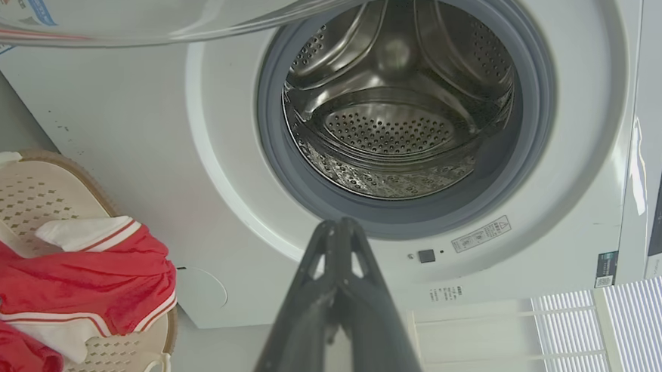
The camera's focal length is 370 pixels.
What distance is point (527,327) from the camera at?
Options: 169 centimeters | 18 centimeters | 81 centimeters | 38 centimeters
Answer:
169 centimeters
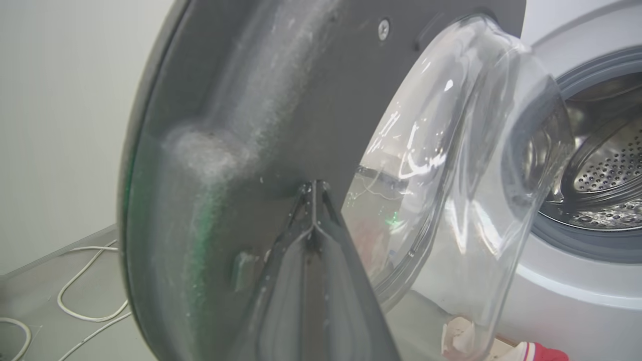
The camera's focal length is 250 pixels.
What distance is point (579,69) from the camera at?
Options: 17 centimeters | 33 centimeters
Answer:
33 centimeters
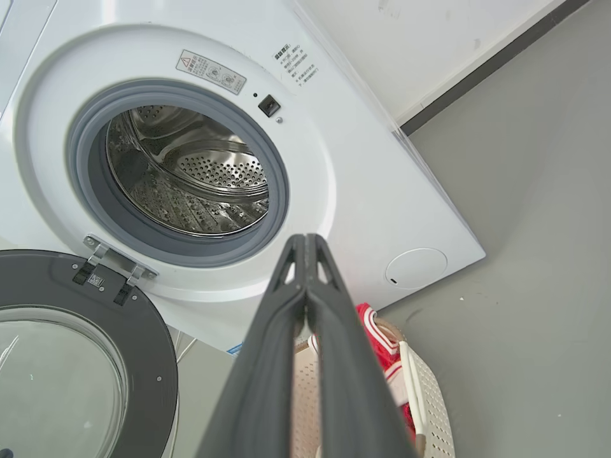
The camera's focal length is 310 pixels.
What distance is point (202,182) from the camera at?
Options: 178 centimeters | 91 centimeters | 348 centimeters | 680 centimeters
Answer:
91 centimeters
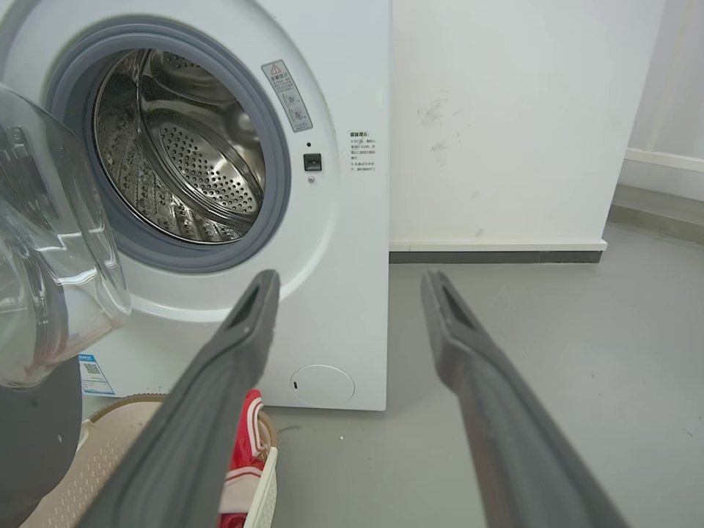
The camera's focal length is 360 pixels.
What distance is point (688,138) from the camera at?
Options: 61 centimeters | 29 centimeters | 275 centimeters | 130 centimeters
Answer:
130 centimeters
